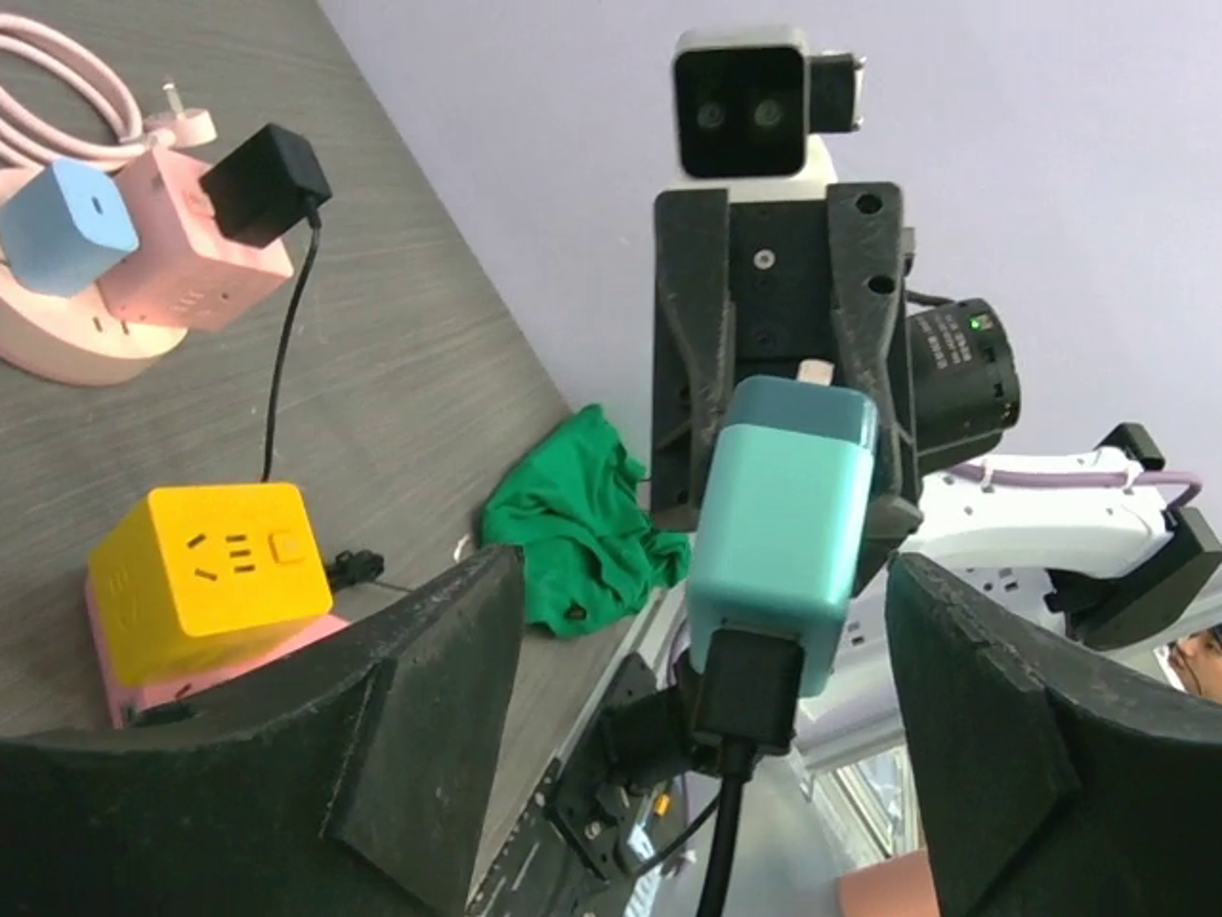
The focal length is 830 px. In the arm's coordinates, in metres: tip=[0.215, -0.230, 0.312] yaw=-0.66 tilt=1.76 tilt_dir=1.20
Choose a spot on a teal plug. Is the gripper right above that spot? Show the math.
Teal plug: at (791, 467)
Going straight down, the gripper lands at: (702, 562)
Offset right in the picture ~ -0.011 m, after correcting for the viewing angle (in raw pixels, the point is right of the landing spot)
Offset up in the picture ~ -0.005 m, after correcting for the viewing angle (in raw pixels, the point is above the landing spot)
Picture right, in the arm's axes = (cos(yaw), sin(yaw)) = (cos(-0.66), sin(-0.66)) = (0.790, -0.613)
Picture up, in the arm's axes = (-sin(yaw), cos(yaw)) = (0.613, 0.790)
Move = offset right * picture right + offset up * picture up = -0.011 * (0.790, -0.613) + (-0.005) * (0.613, 0.790) = (-0.012, 0.003) m
Goal = tip + move = (0.215, -0.230) + (-0.012, 0.003) = (0.203, -0.227) m
Distance to move = sqrt((-0.012)**2 + 0.003**2) = 0.012 m
Lined up (within 0.02 m)? 0.012 < 0.02, so yes
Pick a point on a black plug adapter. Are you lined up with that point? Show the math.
Black plug adapter: at (268, 190)
Going straight down, the gripper lands at: (702, 562)
Offset right in the picture ~ -0.124 m
Offset up in the picture ~ 0.274 m
Picture right, in the arm's axes = (cos(yaw), sin(yaw)) = (cos(-0.66), sin(-0.66)) = (0.790, -0.613)
Picture up, in the arm's axes = (-sin(yaw), cos(yaw)) = (0.613, 0.790)
Move = offset right * picture right + offset up * picture up = -0.124 * (0.790, -0.613) + 0.274 * (0.613, 0.790) = (0.070, 0.292) m
Goal = tip + move = (0.215, -0.230) + (0.070, 0.292) = (0.285, 0.062) m
Distance to move = sqrt(0.070**2 + 0.292**2) = 0.300 m
Lined up (within 0.02 m)? 0.300 >= 0.02, so no
